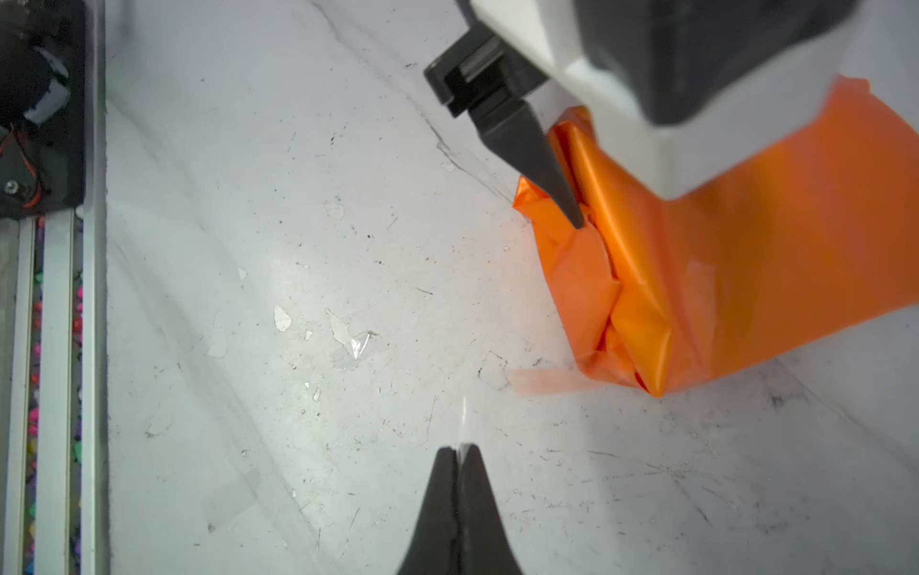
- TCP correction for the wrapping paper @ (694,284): 11 cm right; 2 cm up
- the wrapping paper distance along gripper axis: 7 cm
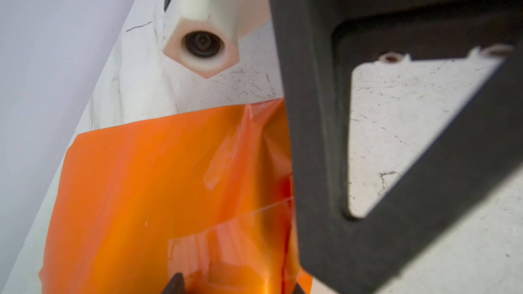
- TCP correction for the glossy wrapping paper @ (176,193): 3 cm left; 3 cm up
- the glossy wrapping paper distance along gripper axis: 3 cm
